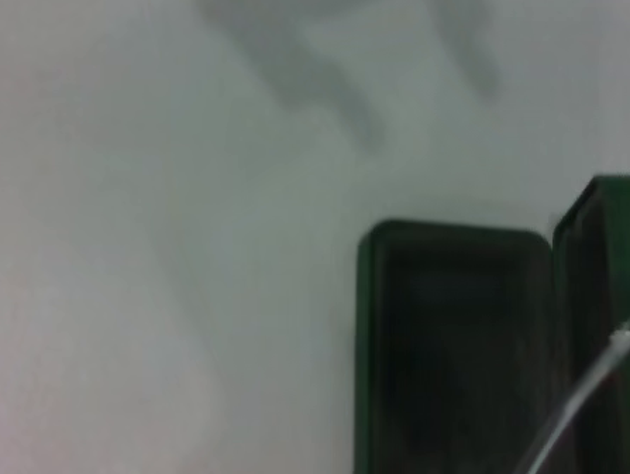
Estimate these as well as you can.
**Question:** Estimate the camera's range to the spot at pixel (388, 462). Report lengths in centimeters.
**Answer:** 23.8

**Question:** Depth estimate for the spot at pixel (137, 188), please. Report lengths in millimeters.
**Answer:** 242

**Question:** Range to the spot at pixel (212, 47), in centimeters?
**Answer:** 26.0

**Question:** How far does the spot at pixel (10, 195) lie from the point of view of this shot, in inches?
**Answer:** 9.2

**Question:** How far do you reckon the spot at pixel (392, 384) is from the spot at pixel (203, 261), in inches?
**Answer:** 2.5

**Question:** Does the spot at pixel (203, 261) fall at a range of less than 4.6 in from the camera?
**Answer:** no

